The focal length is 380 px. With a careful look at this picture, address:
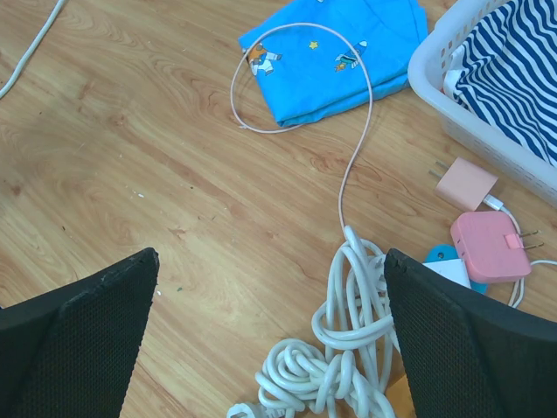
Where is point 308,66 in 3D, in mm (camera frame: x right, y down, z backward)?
(35, -167, -439)

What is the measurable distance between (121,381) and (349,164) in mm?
338

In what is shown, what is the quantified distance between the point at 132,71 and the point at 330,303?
17.02 inches

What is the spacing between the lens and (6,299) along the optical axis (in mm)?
470

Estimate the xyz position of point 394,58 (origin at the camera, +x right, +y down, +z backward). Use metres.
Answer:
(0.129, -0.168, -0.413)

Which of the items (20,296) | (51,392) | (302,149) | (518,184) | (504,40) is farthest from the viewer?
(20,296)

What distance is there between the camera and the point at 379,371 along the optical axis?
332 mm

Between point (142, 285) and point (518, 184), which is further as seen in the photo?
point (518, 184)

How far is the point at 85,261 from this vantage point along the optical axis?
460 millimetres

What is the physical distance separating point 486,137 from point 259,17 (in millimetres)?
364

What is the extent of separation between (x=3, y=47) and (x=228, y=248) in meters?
0.551

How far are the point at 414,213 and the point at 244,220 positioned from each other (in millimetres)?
183

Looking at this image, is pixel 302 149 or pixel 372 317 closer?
pixel 372 317

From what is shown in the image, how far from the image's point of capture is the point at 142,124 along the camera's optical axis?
50.6 cm

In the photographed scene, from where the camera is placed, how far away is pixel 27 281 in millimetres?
471

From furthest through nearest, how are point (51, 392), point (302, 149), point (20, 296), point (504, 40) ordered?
point (20, 296) → point (302, 149) → point (504, 40) → point (51, 392)

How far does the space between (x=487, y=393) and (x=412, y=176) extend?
34.6cm

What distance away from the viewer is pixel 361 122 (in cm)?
42.9

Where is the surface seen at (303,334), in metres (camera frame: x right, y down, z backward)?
(0.025, 0.124, -0.373)

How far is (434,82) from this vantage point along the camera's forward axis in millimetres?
324

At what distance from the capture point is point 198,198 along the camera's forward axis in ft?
1.476

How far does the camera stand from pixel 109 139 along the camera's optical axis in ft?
1.679
